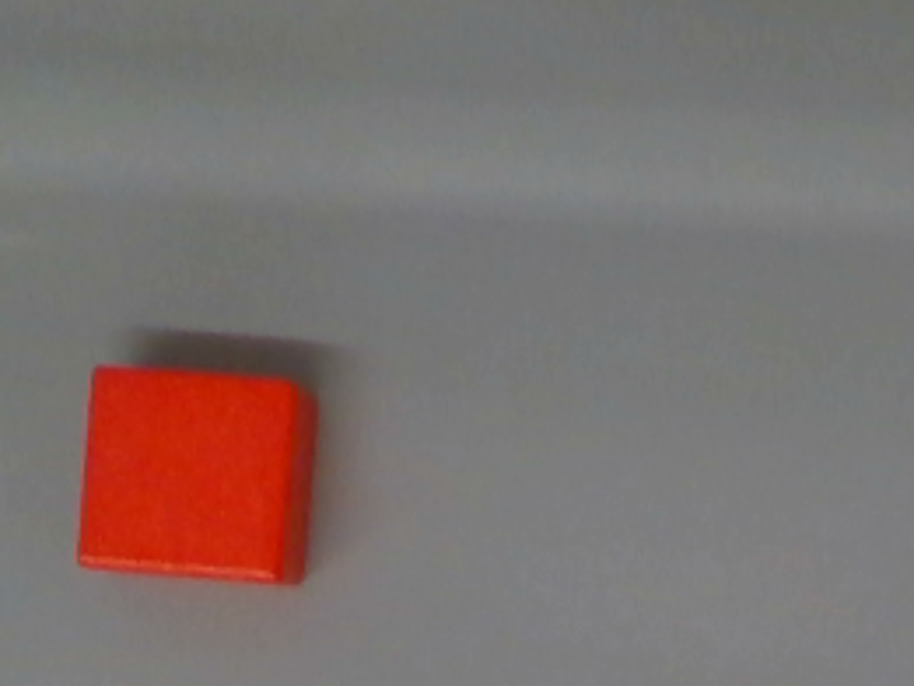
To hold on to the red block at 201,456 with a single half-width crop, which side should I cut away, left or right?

right

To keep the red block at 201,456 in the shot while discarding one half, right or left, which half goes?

right

